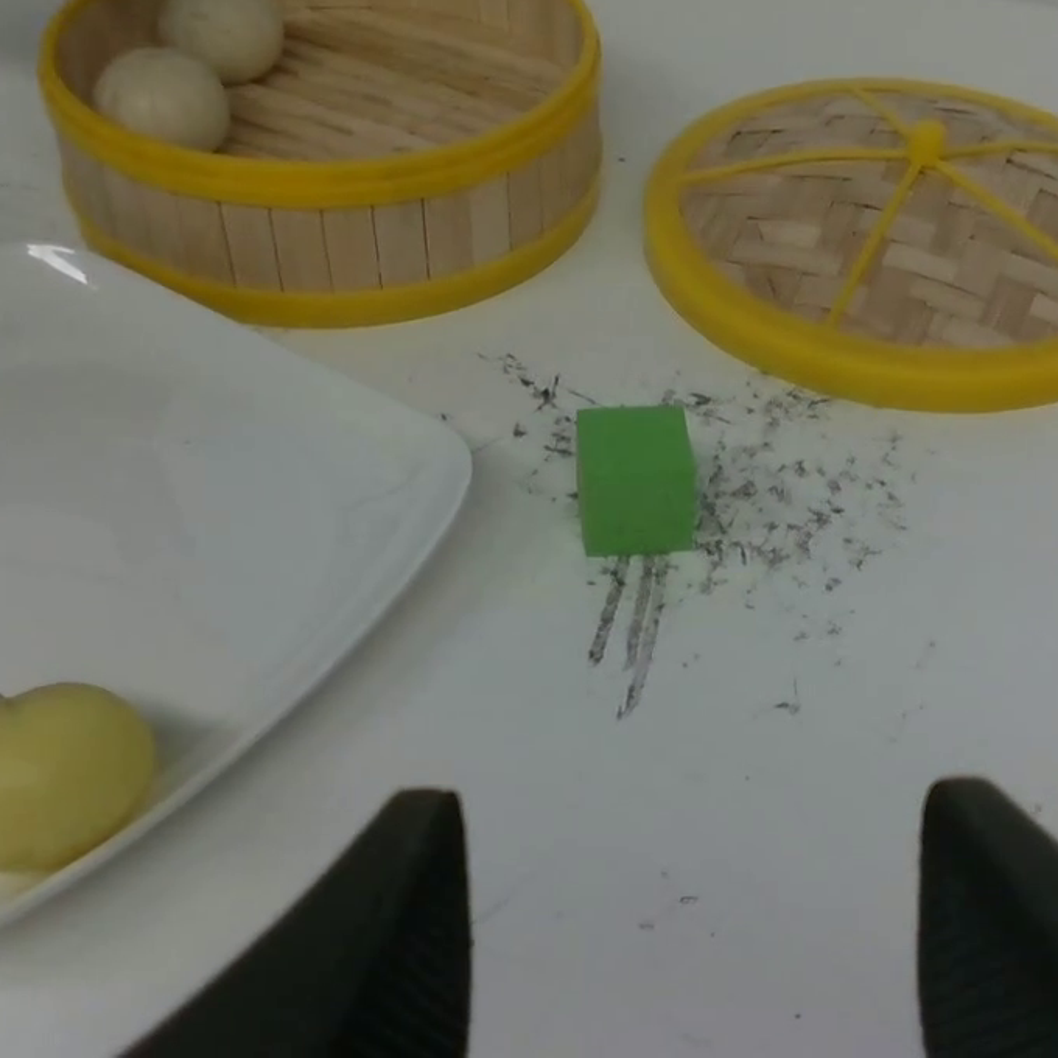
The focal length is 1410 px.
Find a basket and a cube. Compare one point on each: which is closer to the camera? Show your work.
Basket: at (392, 192), depth ≈ 50.1 cm
Cube: at (635, 453), depth ≈ 43.8 cm
Comparison: 43.8 < 50.1
Closer to the camera: cube
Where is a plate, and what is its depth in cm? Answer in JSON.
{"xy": [53, 487], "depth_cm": 45.9}
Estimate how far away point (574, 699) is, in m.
0.41
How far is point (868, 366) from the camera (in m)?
0.51
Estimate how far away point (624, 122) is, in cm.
65.6
